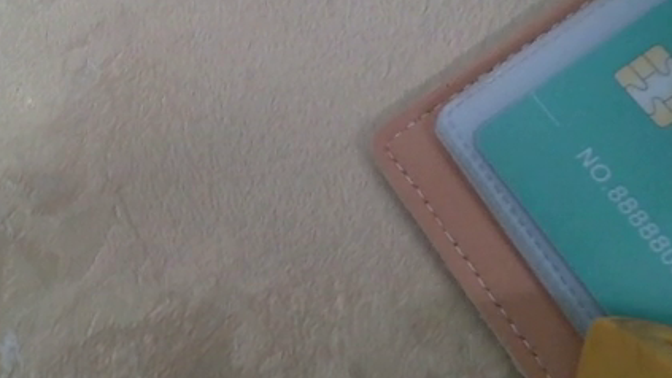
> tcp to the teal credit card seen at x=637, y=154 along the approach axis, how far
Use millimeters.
Approx. 15 millimeters
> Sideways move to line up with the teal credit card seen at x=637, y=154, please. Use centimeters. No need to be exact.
Right by 6 centimeters
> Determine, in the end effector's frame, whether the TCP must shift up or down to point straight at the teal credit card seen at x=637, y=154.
Up
